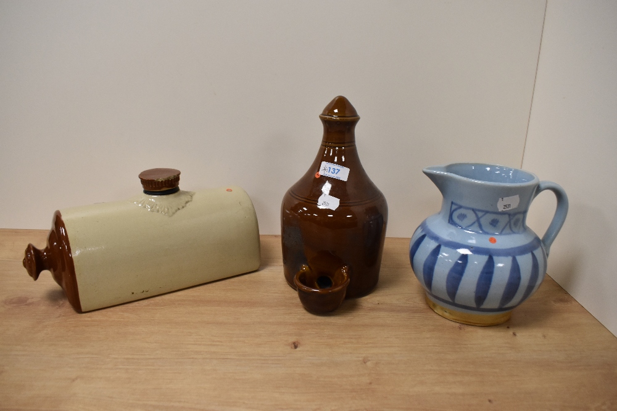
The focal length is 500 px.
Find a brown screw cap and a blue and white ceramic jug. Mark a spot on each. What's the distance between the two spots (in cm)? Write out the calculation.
Brown screw cap: pixel (160, 179), depth ~ 68.7 cm
Blue and white ceramic jug: pixel (483, 241), depth ~ 60.1 cm
Gap in the image plane ~ 41.9 cm
Depth gap = 68.7 - 60.1 = 8.6 cm
Distance = sqrt(gap in the image plane**2 + depth gap**2) = sqrt(41.9**2 + 8.6**2) = 42.8 cm
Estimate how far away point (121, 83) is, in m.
0.803
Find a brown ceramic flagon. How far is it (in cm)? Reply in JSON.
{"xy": [334, 211], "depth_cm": 64.8}
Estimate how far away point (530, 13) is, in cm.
76.8
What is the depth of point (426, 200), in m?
0.872
